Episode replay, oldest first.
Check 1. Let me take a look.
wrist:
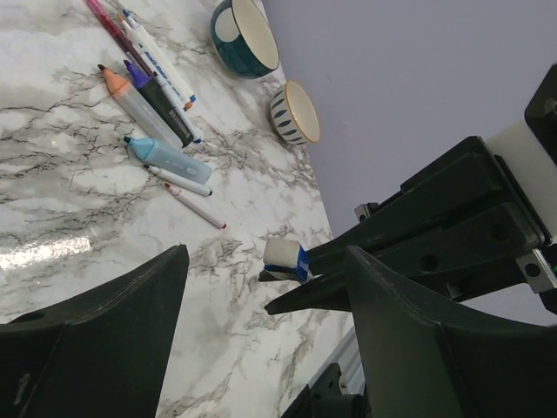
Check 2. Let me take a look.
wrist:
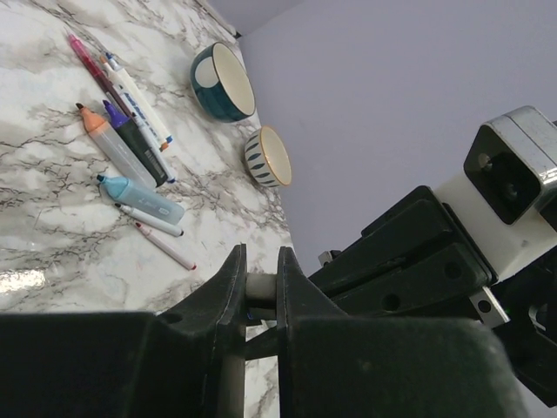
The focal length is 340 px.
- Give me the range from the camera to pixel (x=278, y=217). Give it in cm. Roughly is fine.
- Roughly 67 cm.
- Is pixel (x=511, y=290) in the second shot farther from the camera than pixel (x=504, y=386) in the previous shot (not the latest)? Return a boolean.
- True
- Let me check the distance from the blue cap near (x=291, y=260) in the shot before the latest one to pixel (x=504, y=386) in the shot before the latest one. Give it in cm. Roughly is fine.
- Roughly 11 cm.
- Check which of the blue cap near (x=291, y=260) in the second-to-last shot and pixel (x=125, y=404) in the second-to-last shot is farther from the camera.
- The blue cap near (x=291, y=260) in the second-to-last shot.
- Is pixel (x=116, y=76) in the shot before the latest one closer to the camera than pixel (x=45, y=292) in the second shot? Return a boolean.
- False
